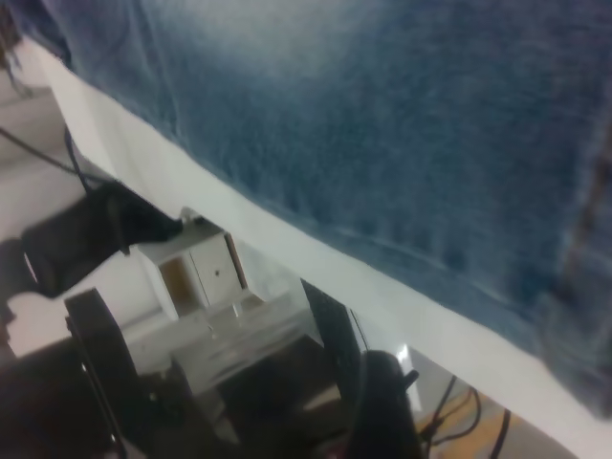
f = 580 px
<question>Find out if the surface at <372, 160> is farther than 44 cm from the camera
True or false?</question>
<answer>false</answer>
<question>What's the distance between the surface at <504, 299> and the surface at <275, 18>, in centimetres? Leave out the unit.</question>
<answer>12.5</answer>
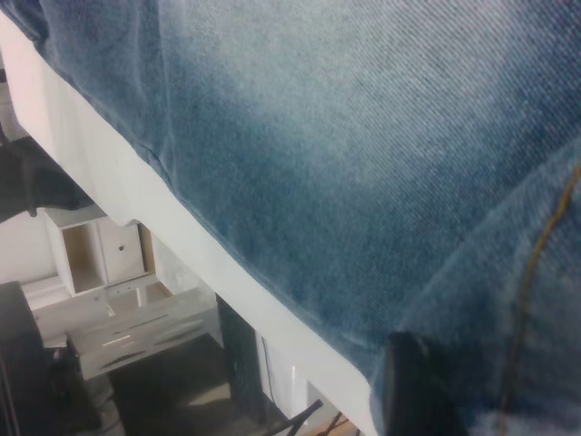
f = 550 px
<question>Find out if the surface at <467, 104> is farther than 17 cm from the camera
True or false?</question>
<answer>false</answer>
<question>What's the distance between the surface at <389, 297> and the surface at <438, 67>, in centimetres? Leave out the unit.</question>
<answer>6.7</answer>
